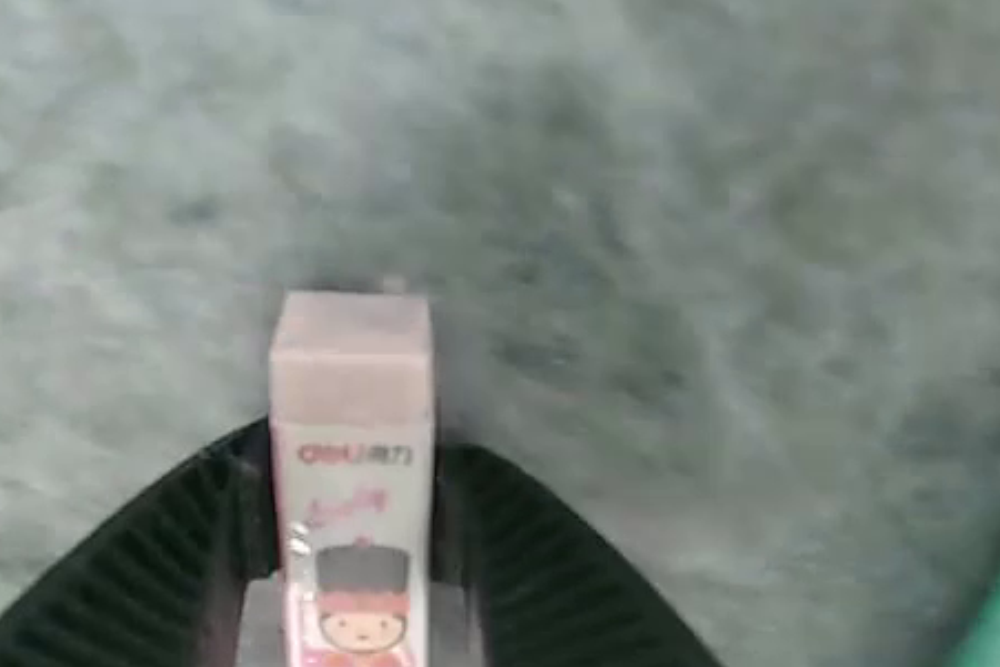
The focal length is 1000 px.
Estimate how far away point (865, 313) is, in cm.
12.5
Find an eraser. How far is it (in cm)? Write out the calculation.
Location: (353, 355)
Endpoints: (282, 535), (426, 535)
Span in pixels = 426 − 282 = 144 px
True span ≈ 1.7 cm
Distance = focal length × true span ÷ span in pixels = 1000 × 1.7 ÷ 144 = 11.8 cm
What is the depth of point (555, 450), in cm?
13.5
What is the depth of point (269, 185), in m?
0.12
